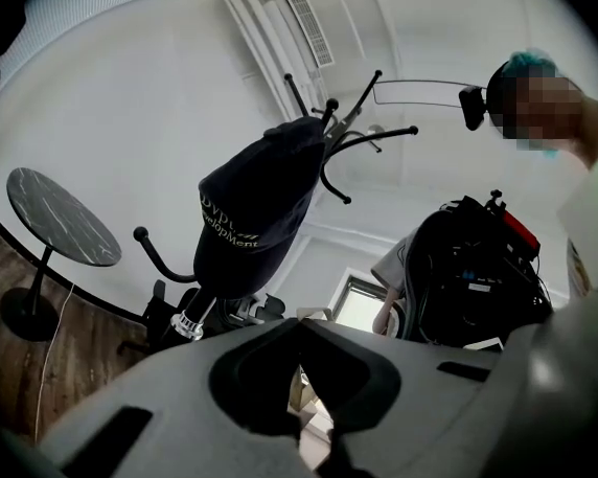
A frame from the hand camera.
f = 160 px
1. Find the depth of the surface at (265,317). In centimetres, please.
130.4 cm
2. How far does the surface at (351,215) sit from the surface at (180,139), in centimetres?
220.5 cm
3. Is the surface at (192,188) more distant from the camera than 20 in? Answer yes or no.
yes
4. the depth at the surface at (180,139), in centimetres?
106.0 cm
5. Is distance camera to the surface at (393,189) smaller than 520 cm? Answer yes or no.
yes
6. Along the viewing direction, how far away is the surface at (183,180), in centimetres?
118.9 cm
